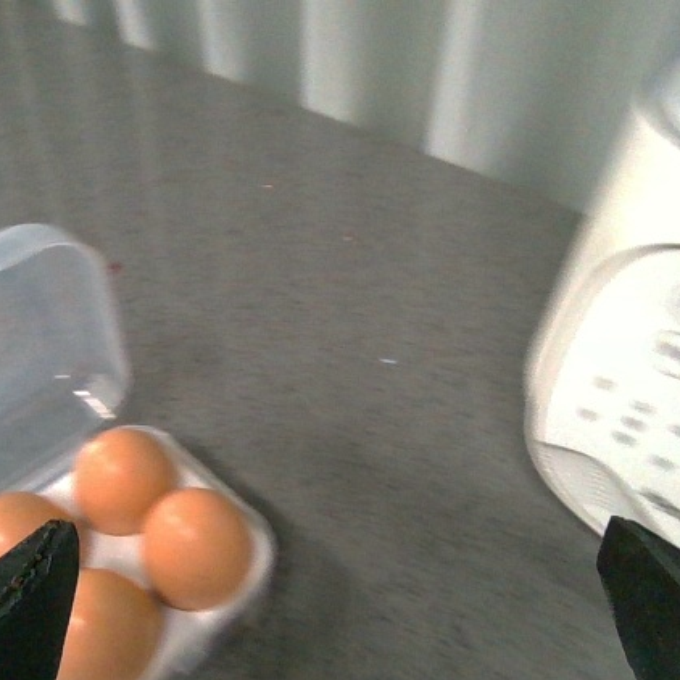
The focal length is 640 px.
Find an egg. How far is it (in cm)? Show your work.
Location: (197, 540)
Edge pixels: (197, 489), (197, 609)
Size in pixels = 609 - 489 = 120 px
Physical size ≈ 4.4 cm
Distance from the camera = focal length * physical size / size in pixels = 640 * 4.4 / 120 = 23.5 cm
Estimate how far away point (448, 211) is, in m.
0.493
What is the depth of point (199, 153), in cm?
58.2
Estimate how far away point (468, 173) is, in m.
0.537
